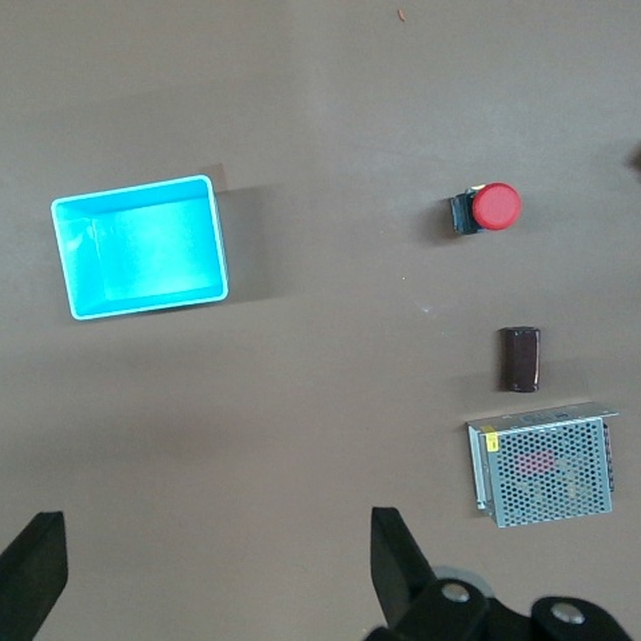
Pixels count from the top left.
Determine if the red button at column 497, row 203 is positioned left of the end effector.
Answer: no
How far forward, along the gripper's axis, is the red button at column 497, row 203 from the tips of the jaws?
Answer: 27.4 centimetres in the pointing direction.
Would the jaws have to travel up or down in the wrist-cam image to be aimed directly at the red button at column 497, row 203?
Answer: Up.
